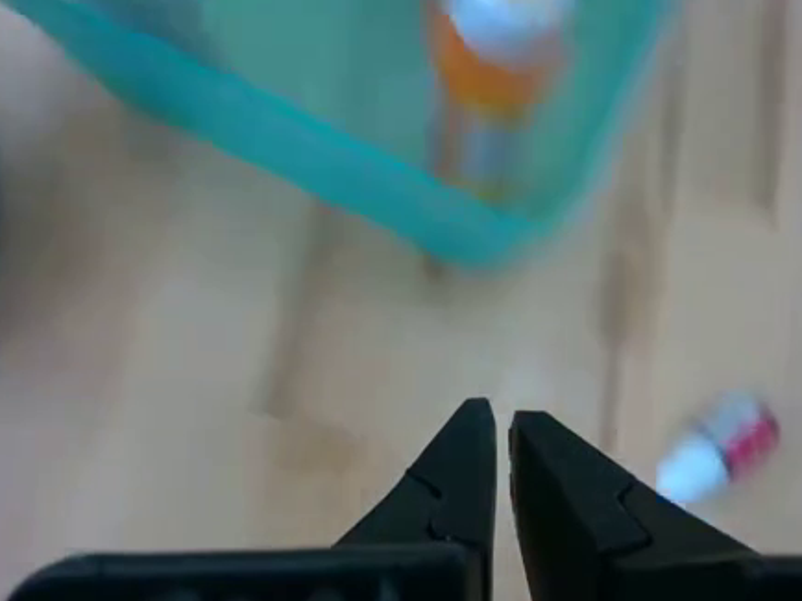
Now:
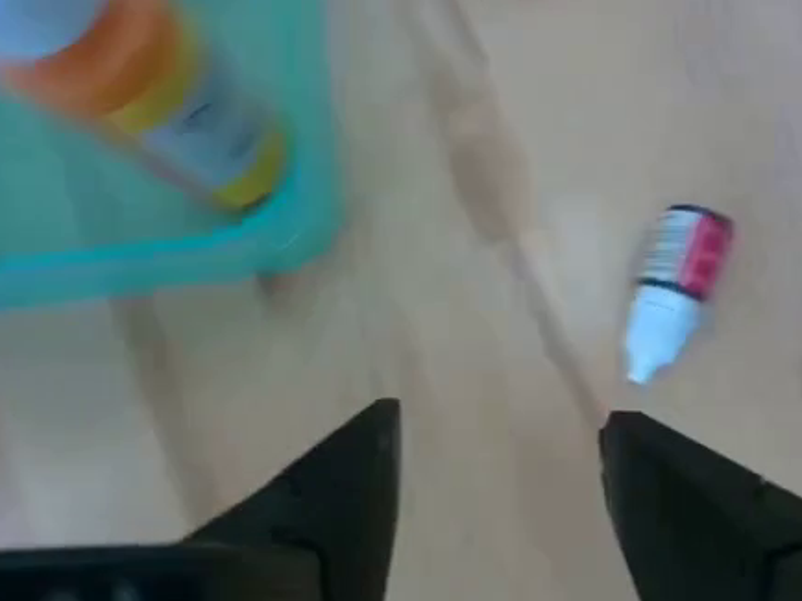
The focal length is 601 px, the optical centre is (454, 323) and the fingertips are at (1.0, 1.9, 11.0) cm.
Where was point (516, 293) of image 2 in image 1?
[600, 390]
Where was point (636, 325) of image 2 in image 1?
[676, 457]
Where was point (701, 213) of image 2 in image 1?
[762, 411]
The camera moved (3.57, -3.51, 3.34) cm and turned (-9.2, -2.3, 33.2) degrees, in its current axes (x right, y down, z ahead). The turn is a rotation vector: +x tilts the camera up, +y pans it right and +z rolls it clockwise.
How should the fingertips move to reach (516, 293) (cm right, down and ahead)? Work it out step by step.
In image 1: (600, 390)
Lens distortion: small
Without the rotation = (600, 390) rotated by (9.2, 2.3, -33.2) degrees = (611, 199)
Disparity in x = 611 - 516 = 95 px
Pixels from centre = 611 - 454 = 157 px
Depth = (focal length * move right - pixels from centre * move ahead) / disparity = (601 * 3.57 - 157 * 3.34) / 95 = (2145.57 - 524.38) / 95 = 1621.19 / 95 = 17.1 cm
Right of the camera = (x - centre x) * depth / focal length = (516 - 454) * 17.1 / 601 = 1.8 cm
Down from the camera = (y - centre y) * depth / focal length = (293 - 323) * 17.1 / 601 = -0.9 cm
From the fingertips = (right, down, depth) - fingertips = (1.8, -0.9, 17.1) - (1.0, 1.9, 11.0) = (0.8, -2.8, 6.1) cm
If I closed now, would that point be between the fingertips? no
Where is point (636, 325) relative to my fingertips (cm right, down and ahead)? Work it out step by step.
In image 1: (676, 457)
Lens distortion: small
Without the rotation = (676, 457) rotated by (9.2, 2.3, -33.2) degrees = (712, 214)
Disparity in y = 214 - 325 = -111 px
Pixels from centre = 214 - 323 = -109 px
Depth = (focal length * move down - pixels from centre * move ahead) / disparity = (601 * (-3.51) - (-109) * 3.34) / (-111) = (-2109.51 - (-364.06)) / (-111) = -1745.45 / (-111) = 15.7 cm
Right of the camera = (x - centre x) * depth / focal length = (636 - 454) * 15.7 / 601 = 4.8 cm
Down from the camera = (y - centre y) * depth / focal length = (325 - 323) * 15.7 / 601 = 0.1 cm
From the fingertips = (right, down, depth) - fingertips = (4.8, 0.1, 15.7) - (1.0, 1.9, 11.0) = (3.8, -1.8, 4.7) cm
If I closed now, would that point be between the fingertips? no
